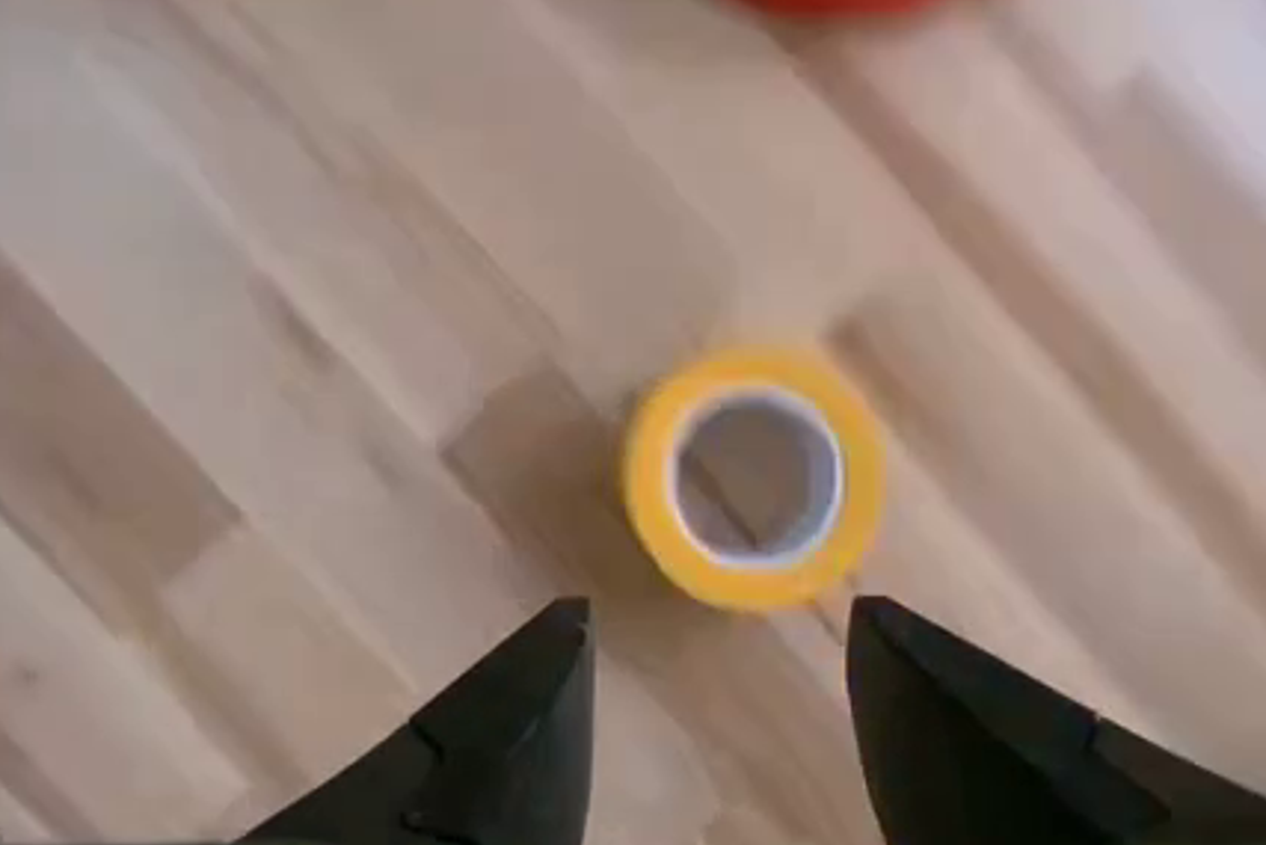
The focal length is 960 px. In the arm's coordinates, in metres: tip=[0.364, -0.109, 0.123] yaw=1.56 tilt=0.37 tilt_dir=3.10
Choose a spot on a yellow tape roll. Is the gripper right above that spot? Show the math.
Yellow tape roll: at (754, 478)
Going straight down, the gripper lands at: (685, 555)
Error right in the picture ≈ 0.019 m
Error up in the picture ≈ 0.018 m
Picture right, in the arm's axes = (cos(yaw), sin(yaw)) = (cos(1.56), sin(1.56)) = (0.011, 1.000)
Picture up, in the arm's axes = (-sin(yaw), cos(yaw)) = (-1.000, 0.011)
Move = error right · picture right + error up · picture up = 0.019 · (0.011, 1.000) + 0.018 · (-1.000, 0.011) = (-0.018, 0.019) m
Target = tip + move = (0.364, -0.109) + (-0.018, 0.019) = (0.346, -0.090) m
Distance to move = √((-0.018)² + 0.019²) = 0.026 m
Lined up (within 0.02 m)? 0.026 ≥ 0.02, so no
